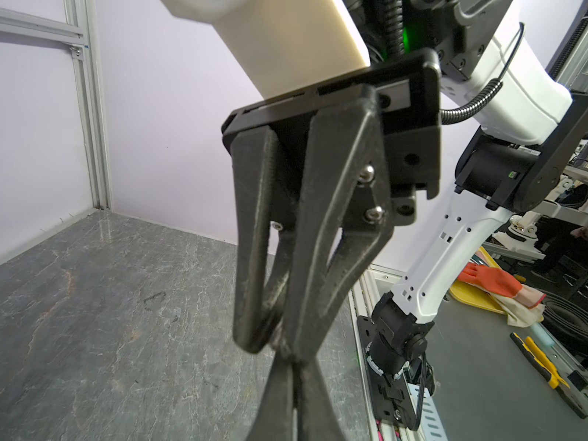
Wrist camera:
The distance between the lens and the spot at pixel (x=459, y=233) is 34.6 cm.
The camera is separated from the spot at pixel (x=381, y=66) by 9.4 cm.
From the camera's viewpoint, the farther of the spot at pixel (x=506, y=377) and the spot at pixel (x=471, y=317) is the spot at pixel (x=471, y=317).
